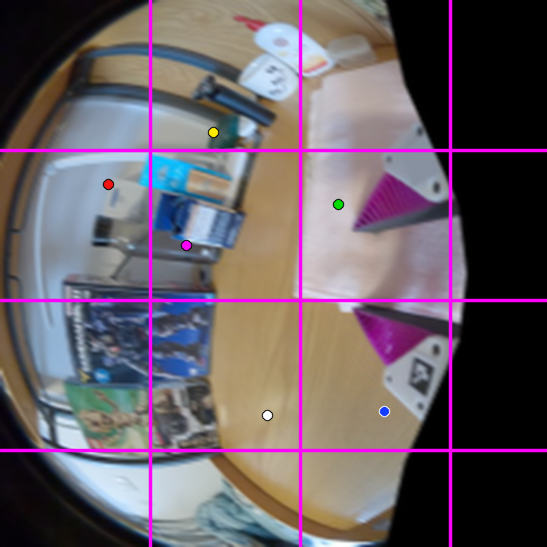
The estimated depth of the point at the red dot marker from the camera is fourteen inches.
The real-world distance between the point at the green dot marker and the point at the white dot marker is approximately thirteen inches.
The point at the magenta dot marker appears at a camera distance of fourteen inches.
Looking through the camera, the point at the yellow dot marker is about eighteen inches away.
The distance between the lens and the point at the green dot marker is nine inches.
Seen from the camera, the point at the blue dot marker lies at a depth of six inches.
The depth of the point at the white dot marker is eleven inches.
